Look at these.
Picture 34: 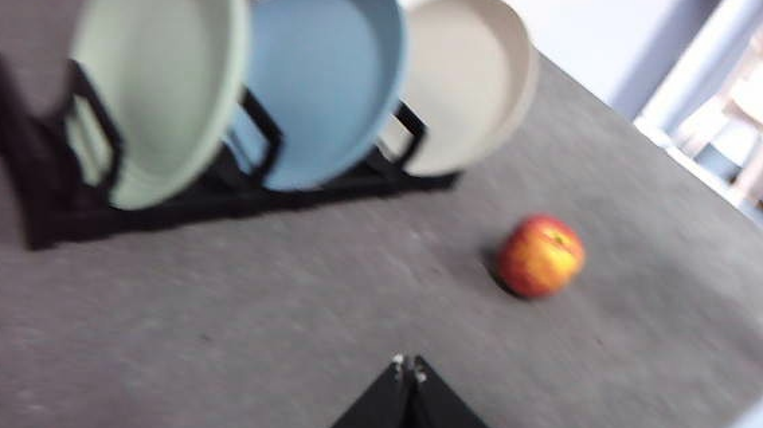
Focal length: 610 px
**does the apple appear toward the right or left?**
right

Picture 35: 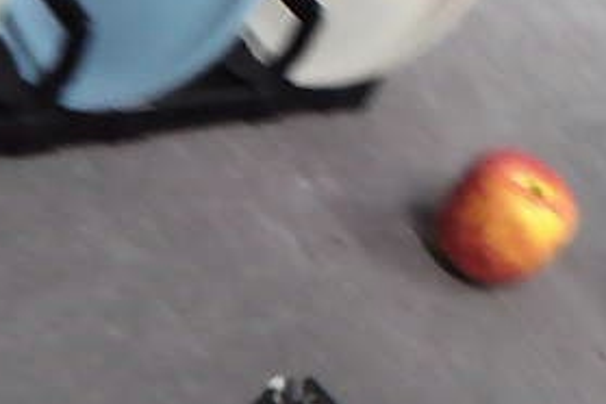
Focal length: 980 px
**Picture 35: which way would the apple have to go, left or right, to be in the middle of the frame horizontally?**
left

